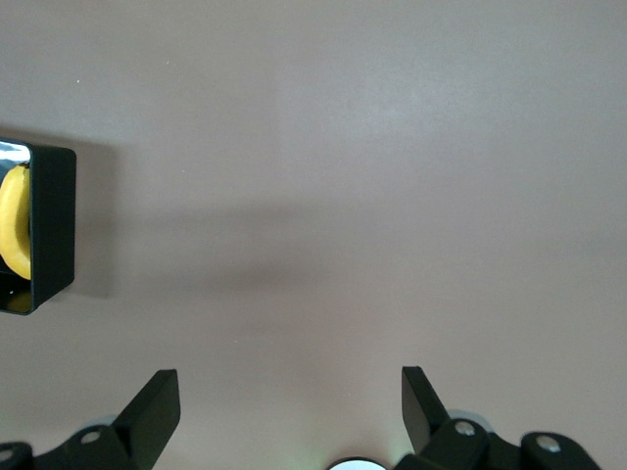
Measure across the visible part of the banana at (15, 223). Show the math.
Real size ≈ 15.1 cm
Endpoints: (15, 165), (15, 272)
Size in pixels = 272 - 165 = 107 px
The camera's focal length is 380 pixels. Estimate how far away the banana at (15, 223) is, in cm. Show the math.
Distance from the camera = focal length × real size / size in pixels = 380 × 15.1 / 107 = 53.6 cm
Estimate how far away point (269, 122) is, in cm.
55.7
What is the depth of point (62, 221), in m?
0.563
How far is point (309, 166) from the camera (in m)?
0.569
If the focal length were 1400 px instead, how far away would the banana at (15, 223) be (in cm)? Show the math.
Distance from the camera = focal length × real size / size in pixels = 1400 × 15.1 / 107 = 197.6 cm
